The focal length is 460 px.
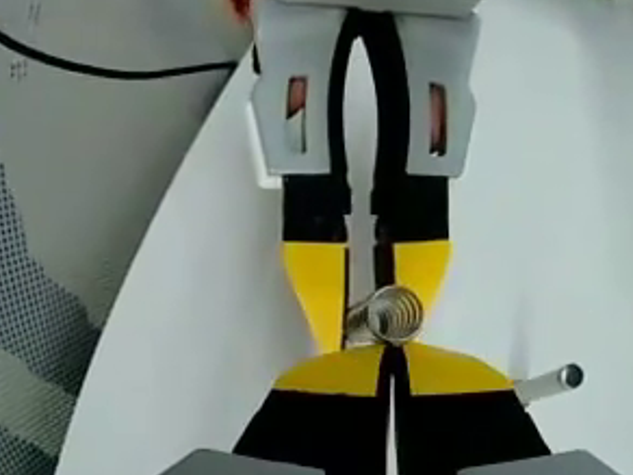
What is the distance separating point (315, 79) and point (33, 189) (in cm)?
16.3

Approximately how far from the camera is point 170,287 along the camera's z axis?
23.7 centimetres

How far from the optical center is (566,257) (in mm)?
256

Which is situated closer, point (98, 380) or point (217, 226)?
point (98, 380)

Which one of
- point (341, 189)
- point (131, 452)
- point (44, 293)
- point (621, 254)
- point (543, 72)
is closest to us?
point (341, 189)

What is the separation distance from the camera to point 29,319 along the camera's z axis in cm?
20.7

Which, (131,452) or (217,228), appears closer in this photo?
(131,452)

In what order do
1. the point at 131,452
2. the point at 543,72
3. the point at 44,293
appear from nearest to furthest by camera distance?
the point at 131,452
the point at 44,293
the point at 543,72

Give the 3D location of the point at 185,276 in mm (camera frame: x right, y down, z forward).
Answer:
(-70, 23, 240)

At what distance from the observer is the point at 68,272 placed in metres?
0.230

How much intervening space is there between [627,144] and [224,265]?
316 millimetres

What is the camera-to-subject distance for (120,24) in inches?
8.98

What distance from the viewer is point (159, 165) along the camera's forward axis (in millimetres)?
279

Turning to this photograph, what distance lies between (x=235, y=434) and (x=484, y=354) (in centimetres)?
13.2

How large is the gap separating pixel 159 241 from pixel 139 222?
3.4 cm

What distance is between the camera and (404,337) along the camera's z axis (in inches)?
4.78

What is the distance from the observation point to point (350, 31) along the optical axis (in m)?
0.142

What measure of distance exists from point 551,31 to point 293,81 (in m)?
0.358

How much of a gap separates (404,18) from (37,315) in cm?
22.8

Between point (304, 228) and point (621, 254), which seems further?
point (621, 254)

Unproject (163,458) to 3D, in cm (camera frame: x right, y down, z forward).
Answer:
(-7.5, 10.9, 19.6)

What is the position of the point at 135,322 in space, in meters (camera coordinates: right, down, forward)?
(-0.095, 0.047, 0.227)

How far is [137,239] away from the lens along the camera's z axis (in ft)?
0.894
